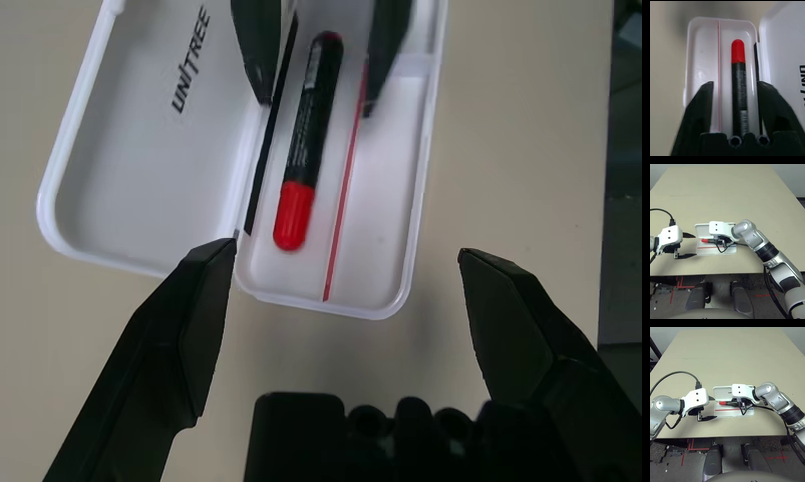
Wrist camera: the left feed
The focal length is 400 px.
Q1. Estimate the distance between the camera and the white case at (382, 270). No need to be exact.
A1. 19 cm

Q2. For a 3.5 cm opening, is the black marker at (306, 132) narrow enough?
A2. yes

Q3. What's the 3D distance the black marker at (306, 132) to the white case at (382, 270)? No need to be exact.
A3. 8 cm

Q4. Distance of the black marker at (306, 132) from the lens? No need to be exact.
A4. 21 cm

